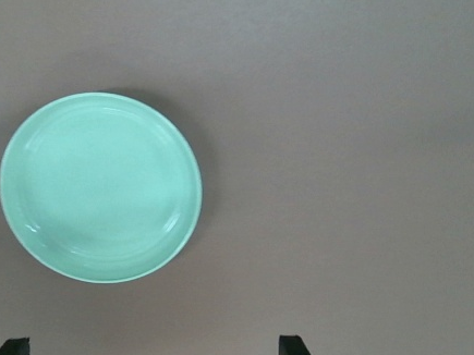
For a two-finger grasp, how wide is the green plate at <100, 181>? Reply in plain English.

It's about 19.7 cm across.

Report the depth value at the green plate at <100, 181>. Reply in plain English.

It's 43.7 cm away.

